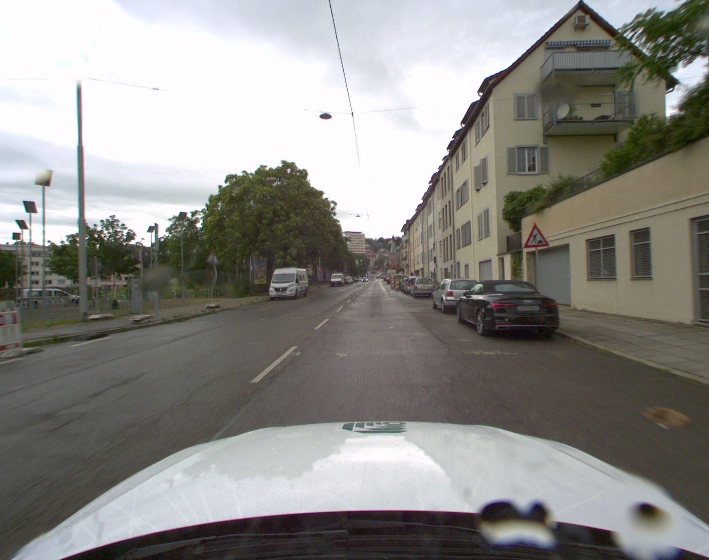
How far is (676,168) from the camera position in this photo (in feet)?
30.1

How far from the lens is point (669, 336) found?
7.94 meters

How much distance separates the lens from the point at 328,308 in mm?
18883

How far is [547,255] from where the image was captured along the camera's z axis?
17.5 m

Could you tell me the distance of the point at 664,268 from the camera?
31.9 feet

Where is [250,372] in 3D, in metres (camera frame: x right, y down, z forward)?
(-1.72, 1.50, 6.54)

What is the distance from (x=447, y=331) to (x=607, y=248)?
7948 millimetres

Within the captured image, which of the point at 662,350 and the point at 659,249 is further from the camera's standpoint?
the point at 659,249

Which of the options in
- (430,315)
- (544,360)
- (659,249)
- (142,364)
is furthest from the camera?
(430,315)

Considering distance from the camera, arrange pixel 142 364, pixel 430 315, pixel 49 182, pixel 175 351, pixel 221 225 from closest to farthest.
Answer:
pixel 142 364 < pixel 175 351 < pixel 430 315 < pixel 49 182 < pixel 221 225

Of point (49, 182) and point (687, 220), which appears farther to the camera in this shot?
point (49, 182)

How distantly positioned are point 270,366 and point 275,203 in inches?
1155

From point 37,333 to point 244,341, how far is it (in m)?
7.34

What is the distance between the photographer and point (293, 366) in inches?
267

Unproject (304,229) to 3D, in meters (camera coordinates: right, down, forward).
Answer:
(-4.60, -4.57, 35.93)

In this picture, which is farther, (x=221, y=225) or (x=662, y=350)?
(x=221, y=225)

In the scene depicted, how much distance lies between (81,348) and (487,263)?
23.0 metres

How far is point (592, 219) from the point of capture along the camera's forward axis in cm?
1292

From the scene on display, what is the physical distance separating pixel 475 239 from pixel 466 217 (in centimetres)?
349

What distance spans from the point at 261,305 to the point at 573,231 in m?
16.1

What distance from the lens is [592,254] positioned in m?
13.3

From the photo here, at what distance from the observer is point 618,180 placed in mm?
11455

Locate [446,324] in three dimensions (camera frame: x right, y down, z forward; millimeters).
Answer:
(2788, 1340, 11711)
